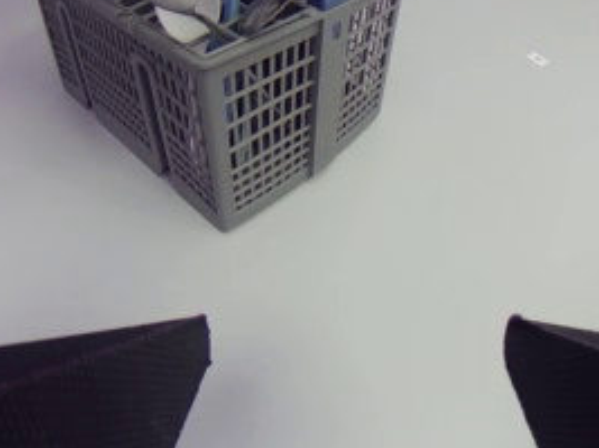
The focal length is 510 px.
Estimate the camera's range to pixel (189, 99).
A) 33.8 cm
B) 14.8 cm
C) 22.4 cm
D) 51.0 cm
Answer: C
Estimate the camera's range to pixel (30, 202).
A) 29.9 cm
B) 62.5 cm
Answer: A
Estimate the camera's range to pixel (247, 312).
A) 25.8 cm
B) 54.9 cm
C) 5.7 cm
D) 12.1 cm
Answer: A
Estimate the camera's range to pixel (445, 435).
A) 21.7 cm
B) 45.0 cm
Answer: A
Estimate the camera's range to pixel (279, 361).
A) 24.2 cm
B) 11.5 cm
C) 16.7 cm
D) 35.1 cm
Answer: A
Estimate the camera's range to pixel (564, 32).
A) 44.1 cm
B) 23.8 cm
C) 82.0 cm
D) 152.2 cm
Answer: A
